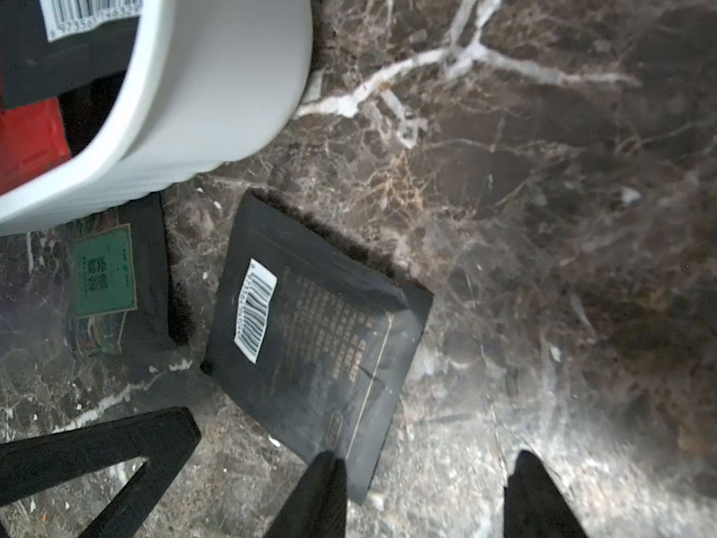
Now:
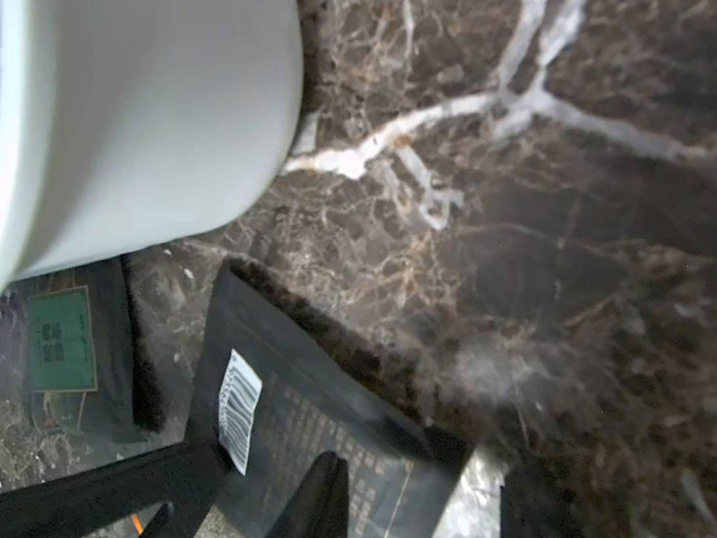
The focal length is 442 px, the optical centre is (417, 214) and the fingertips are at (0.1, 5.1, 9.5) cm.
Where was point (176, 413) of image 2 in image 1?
[203, 320]
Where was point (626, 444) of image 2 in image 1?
[536, 284]
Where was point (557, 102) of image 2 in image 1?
[488, 51]
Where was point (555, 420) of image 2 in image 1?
[490, 275]
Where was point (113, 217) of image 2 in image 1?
[189, 122]
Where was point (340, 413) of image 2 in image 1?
[339, 288]
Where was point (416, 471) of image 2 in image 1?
[396, 320]
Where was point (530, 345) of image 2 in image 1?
[473, 223]
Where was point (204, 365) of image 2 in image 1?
[227, 276]
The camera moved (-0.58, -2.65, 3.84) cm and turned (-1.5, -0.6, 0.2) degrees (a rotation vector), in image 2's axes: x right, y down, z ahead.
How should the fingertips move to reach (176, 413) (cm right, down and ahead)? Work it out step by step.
In image 1: (203, 320)
Lens distortion: small
Corrected for the turn = (203, 320) rotated by (1.5, 0.6, -0.2) degrees = (210, 308)
Disparity in y = 308 − 413 = -105 px
Pixels from centre = 308 − 214 = 94 px
Depth = (focal length × move down − pixels from centre × move ahead) ÷ disparity = (442 × (-2.65) − 94 × 3.84) ÷ (-105) = (-1171.3 − 360.96) ÷ (-105) = -1532.26 ÷ (-105) = 14.6 cm
Right of the camera ≈ -8.0 cm
Down from the camera ≈ 6.1 cm
From the fingertips = (right, down, depth) − fingertips = (-8.0, 6.1, 14.6) − (0.1, 5.1, 9.5) = (-8.1, 1.0, 5.1) cm
Between the fingers? no
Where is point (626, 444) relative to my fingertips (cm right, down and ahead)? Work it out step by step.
In image 1: (536, 284)
Lens distortion: small
Corrected for the turn = (536, 284) rotated by (1.5, 0.6, -0.2) degrees = (541, 272)
Disparity in y = 272 − 444 = -172 px
Pixels from centre = 272 − 214 = 58 px
Depth = (focal length × move down − pixels from centre × move ahead) ÷ disparity = (442 × (-2.65) − 58 × 3.84) ÷ (-172) = (-1171.3 − 222.72) ÷ (-172) = -1394.02 ÷ (-172) = 8.1 cm
Right of the camera ≈ 3.8 cm
Down from the camera ≈ 3.9 cm
From the fingertips = (right, down, depth) − fingertips = (3.8, 3.9, 8.1) − (0.1, 5.1, 9.5) = (3.7, -1.2, -1.4) cm
Between the fingers? maybe
